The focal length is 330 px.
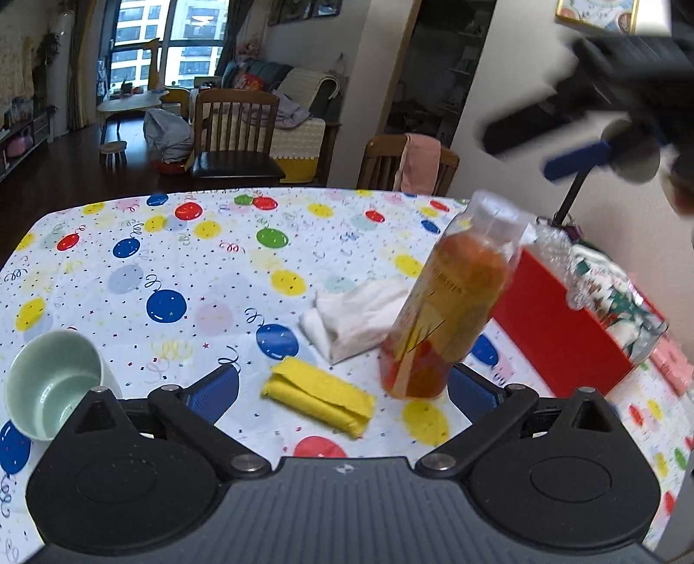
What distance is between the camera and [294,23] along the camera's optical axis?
226.8 cm

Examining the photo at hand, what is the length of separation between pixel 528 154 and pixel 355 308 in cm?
93.4

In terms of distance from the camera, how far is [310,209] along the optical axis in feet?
1.67

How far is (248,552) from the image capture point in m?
0.04

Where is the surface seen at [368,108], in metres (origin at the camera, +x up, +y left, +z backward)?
(1.167, -0.156, -1.882)

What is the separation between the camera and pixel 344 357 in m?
0.29

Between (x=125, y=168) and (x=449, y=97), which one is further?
(x=449, y=97)

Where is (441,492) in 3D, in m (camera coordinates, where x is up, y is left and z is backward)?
(-0.037, -0.018, -0.048)

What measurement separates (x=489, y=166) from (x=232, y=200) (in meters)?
0.93

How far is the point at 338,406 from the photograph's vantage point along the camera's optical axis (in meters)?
0.24

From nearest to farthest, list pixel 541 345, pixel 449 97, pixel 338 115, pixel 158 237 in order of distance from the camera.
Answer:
pixel 541 345
pixel 158 237
pixel 338 115
pixel 449 97

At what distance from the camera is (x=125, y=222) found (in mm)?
379

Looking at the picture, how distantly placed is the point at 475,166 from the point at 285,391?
112.9cm

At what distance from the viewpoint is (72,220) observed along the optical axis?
35.4 cm

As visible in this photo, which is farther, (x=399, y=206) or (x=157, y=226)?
(x=399, y=206)

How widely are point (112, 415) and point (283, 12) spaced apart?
3.87 metres

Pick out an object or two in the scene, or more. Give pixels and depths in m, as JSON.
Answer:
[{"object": "balloon-print tablecloth", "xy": [130, 278], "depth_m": 0.307}]

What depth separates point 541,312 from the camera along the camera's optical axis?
326 mm
